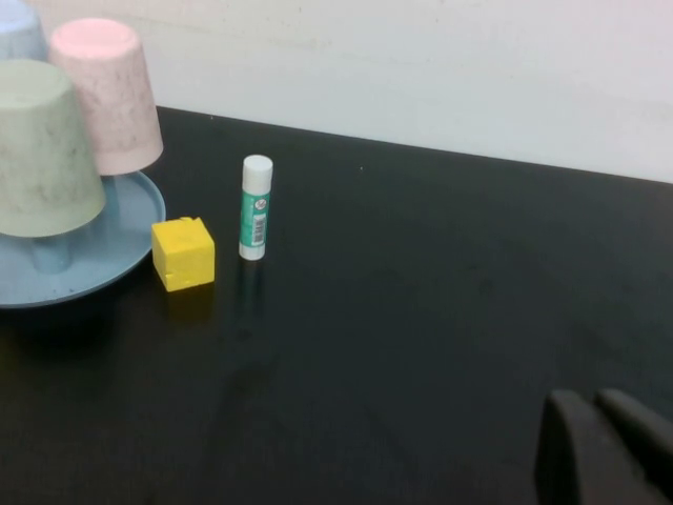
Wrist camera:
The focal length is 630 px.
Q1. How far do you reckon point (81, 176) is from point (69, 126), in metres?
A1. 0.025 metres

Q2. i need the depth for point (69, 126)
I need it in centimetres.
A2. 29.6 centimetres

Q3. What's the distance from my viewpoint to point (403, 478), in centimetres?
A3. 31.3 centimetres

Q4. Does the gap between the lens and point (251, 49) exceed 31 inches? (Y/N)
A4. N

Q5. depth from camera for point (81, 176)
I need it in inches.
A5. 12.2 inches

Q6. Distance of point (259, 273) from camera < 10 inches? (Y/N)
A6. N

